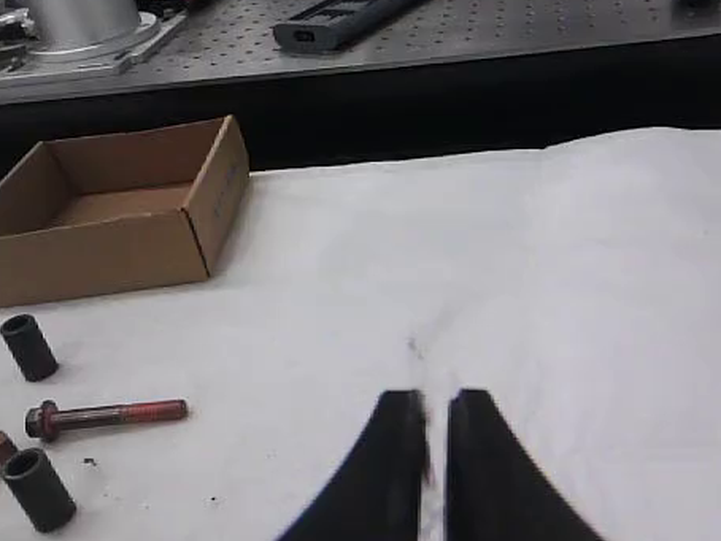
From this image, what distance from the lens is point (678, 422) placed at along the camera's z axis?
0.979 feet

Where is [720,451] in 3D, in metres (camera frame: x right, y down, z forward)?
(0.135, 0.068, 0.284)

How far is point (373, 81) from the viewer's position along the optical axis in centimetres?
61.3

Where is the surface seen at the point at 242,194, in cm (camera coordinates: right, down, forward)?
(-8.3, -5.4, 55.3)

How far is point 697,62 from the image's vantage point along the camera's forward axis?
566 millimetres

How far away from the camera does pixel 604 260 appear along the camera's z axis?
0.39 meters

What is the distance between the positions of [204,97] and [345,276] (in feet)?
0.90

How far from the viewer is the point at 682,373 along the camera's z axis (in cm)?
31.9

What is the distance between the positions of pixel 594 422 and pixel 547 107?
0.36 metres

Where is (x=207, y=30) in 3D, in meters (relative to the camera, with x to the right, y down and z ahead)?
(-0.151, -0.238, 0.778)

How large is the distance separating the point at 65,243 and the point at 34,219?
0.11 m

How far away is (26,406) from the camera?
39.9 centimetres

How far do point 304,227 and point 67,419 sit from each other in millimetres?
192

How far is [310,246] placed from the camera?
47.9 cm

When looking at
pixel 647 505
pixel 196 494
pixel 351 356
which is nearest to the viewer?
pixel 647 505

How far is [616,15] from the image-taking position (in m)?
0.63

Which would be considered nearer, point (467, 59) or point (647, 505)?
point (647, 505)

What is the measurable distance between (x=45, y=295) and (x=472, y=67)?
1.125 ft

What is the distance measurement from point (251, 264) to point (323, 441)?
16.8 centimetres

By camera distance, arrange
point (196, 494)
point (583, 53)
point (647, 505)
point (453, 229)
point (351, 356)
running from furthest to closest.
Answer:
point (583, 53) → point (453, 229) → point (351, 356) → point (196, 494) → point (647, 505)

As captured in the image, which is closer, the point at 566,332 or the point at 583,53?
the point at 566,332

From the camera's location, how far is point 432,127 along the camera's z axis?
2.053 feet

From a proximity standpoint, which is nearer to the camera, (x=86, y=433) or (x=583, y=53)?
(x=86, y=433)
